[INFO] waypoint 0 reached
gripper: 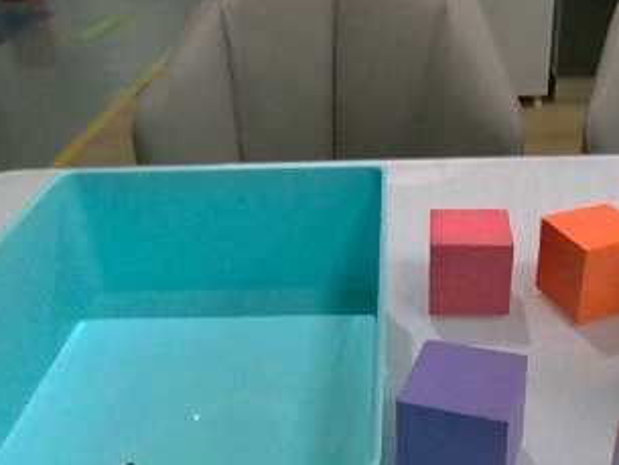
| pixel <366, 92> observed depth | 43.4 inches |
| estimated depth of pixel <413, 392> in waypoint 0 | 16.2 inches |
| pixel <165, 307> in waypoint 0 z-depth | 25.1 inches |
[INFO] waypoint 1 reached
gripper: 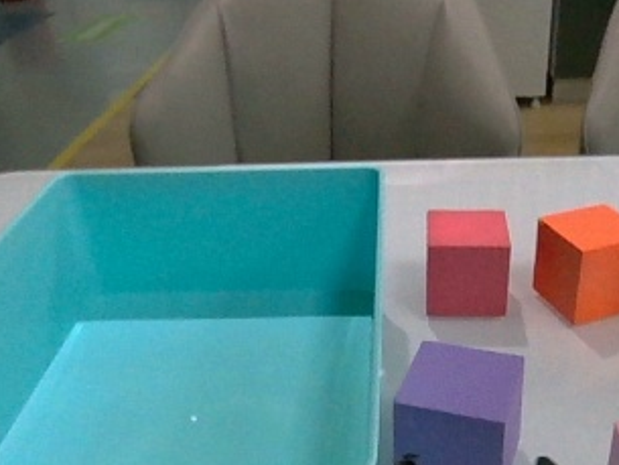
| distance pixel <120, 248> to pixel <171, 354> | 4.2 inches |
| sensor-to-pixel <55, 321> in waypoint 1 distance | 23.1 inches |
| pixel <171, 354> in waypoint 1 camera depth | 22.8 inches |
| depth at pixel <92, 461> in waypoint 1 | 19.0 inches |
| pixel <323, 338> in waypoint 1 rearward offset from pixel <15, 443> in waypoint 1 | 3.1 inches |
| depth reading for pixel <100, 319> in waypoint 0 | 24.8 inches |
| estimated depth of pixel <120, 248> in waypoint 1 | 25.2 inches |
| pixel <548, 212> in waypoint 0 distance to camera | 29.7 inches |
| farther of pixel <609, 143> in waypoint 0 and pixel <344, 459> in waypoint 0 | Pixel <609, 143> in waypoint 0 |
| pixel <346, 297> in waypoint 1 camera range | 24.7 inches |
